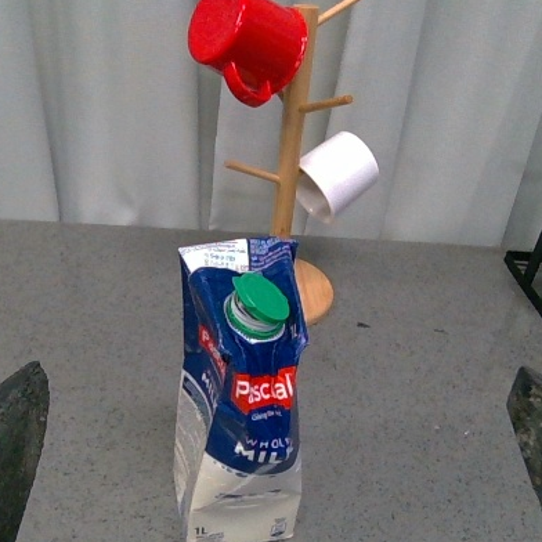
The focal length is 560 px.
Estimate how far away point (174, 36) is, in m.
0.599
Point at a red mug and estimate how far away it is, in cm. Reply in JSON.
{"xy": [244, 35], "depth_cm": 40.0}
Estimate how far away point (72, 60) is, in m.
0.625
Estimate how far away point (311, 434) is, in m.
0.452
